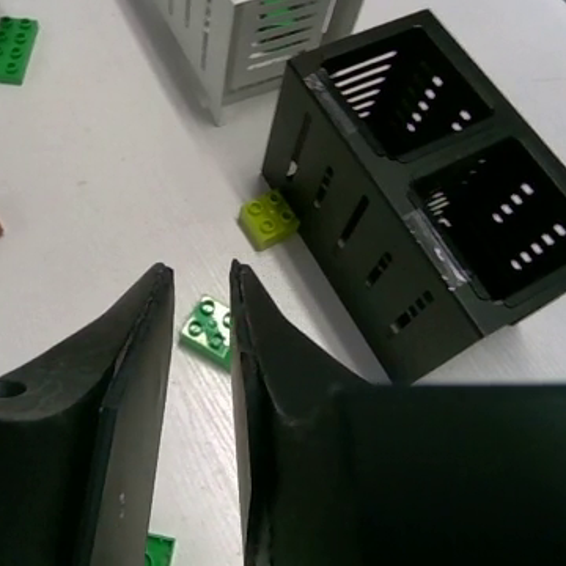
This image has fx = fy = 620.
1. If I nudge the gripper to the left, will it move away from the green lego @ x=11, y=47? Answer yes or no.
No
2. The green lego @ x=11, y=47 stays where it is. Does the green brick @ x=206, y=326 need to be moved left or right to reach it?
Left
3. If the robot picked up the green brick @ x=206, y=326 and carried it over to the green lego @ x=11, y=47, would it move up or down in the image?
Up
